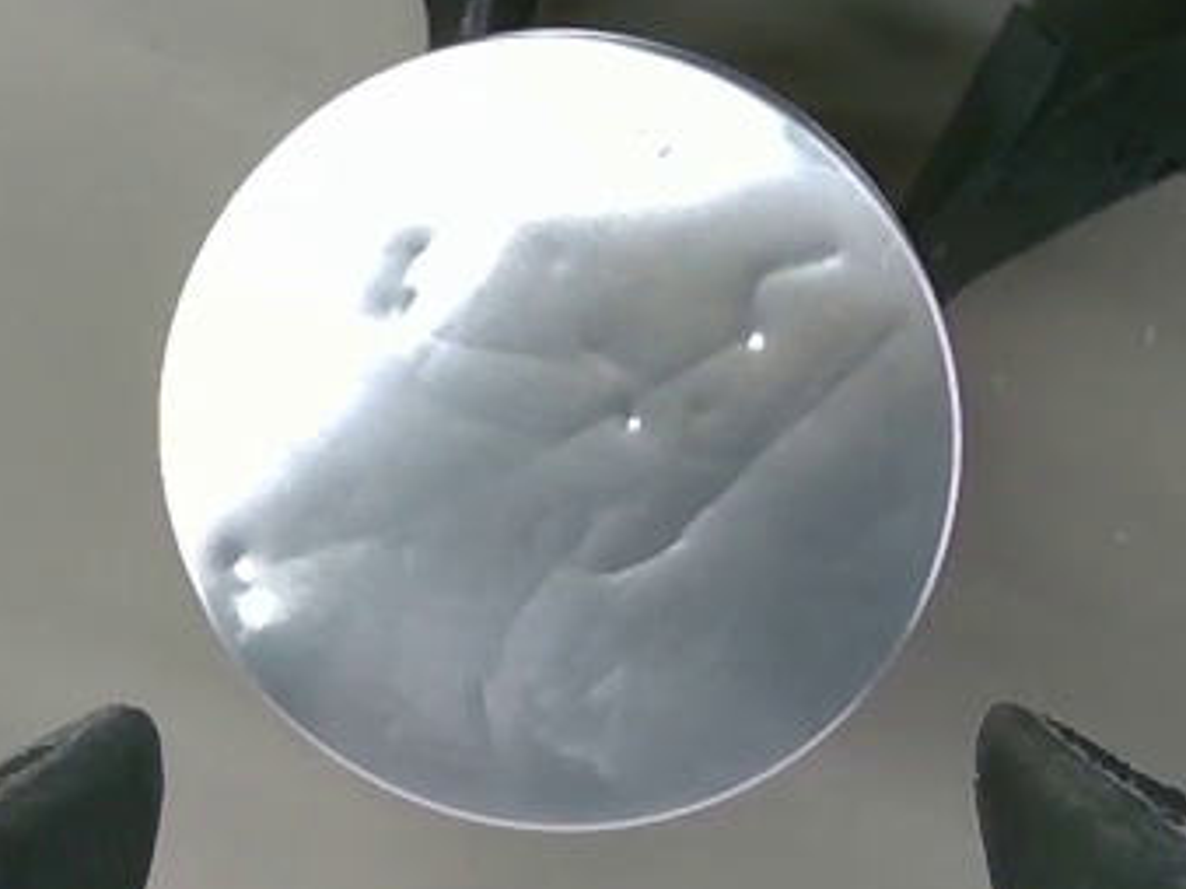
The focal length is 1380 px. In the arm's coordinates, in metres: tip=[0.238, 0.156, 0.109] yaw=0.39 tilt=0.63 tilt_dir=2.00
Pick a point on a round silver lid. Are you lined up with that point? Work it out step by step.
Round silver lid: at (565, 383)
Where the gripper would land if lowered vertically: (563, 747)
Offset right in the picture ≈ 0.001 m
Offset up in the picture ≈ 0.039 m
Picture right, in the arm's axes = (cos(yaw), sin(yaw)) = (cos(0.39), sin(0.39)) = (0.925, 0.380)
Picture up, in the arm's axes = (-sin(yaw), cos(yaw)) = (-0.380, 0.925)
Move = offset right × picture right + offset up × picture up = 0.001 × (0.925, 0.380) + 0.039 × (-0.380, 0.925) = (-0.014, 0.036) m
New position = tip + move = (0.238, 0.156) + (-0.014, 0.036) = (0.224, 0.192) m
Distance to move = √((-0.014)² + 0.036²) = 0.039 m
Lined up (within 0.02 m)? 0.039 ≥ 0.02, so no
